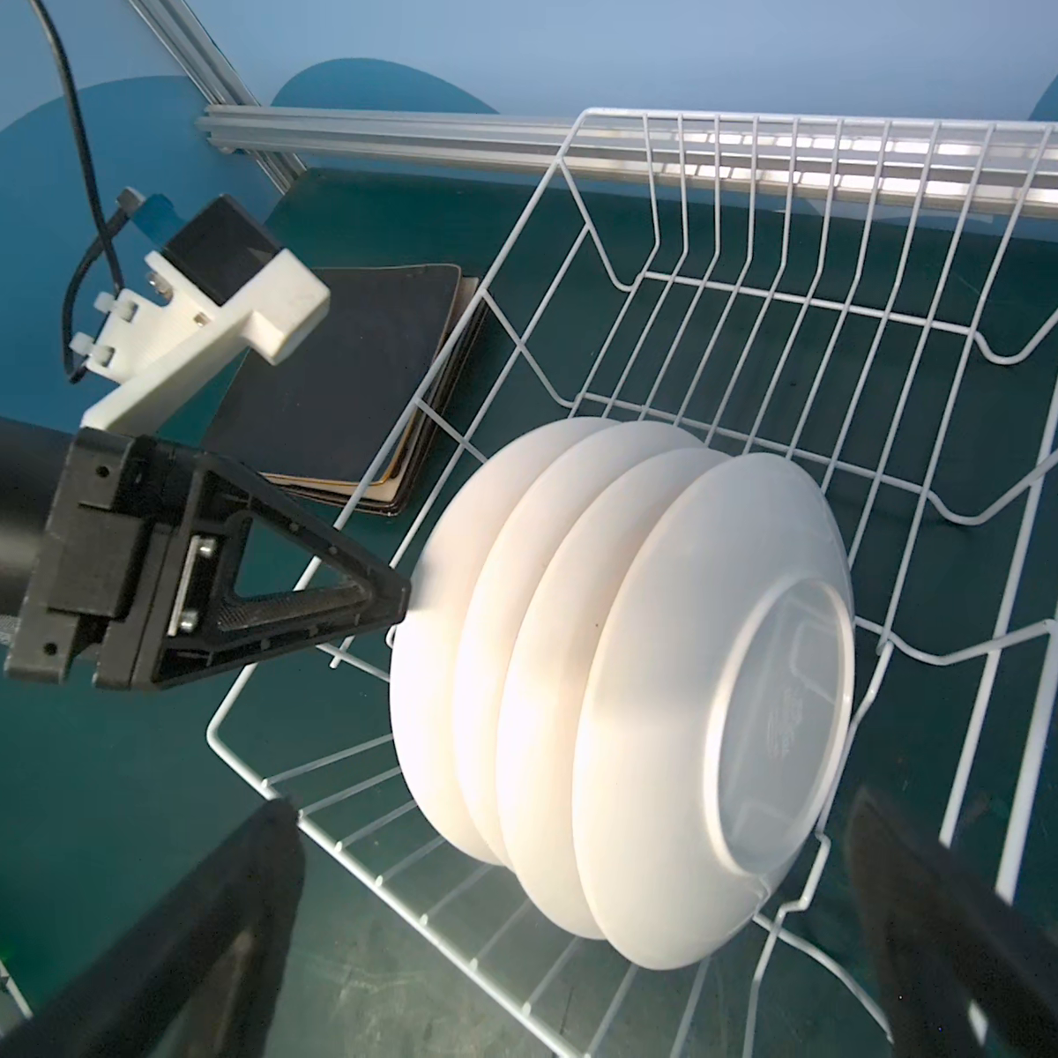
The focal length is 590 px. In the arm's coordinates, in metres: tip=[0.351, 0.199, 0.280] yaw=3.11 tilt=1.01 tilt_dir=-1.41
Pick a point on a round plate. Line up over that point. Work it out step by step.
Round plate: at (718, 681)
Spot straight below the gripper: (663, 827)
Error right in the image ≈ 0.024 m
Error up in the image ≈ 0.041 m
Image right, in the arm's axes = (cos(yaw), sin(yaw)) = (cos(3.11), sin(3.11)) = (-1.000, 0.032)
Image up, in the arm's axes = (-sin(yaw), cos(yaw)) = (-0.032, -1.000)
Move = error right × image right + error up × image up = 0.024 × (-1.000, 0.032) + 0.041 × (-0.032, -1.000) = (-0.025, -0.040) m
New position = tip + move = (0.351, 0.199) + (-0.025, -0.040) = (0.326, 0.159) m
Length of the move = √((-0.025)² + (-0.040)²) = 0.047 m
Lined up before the move (within 0.02 m)? 0.047 ≥ 0.02, so no
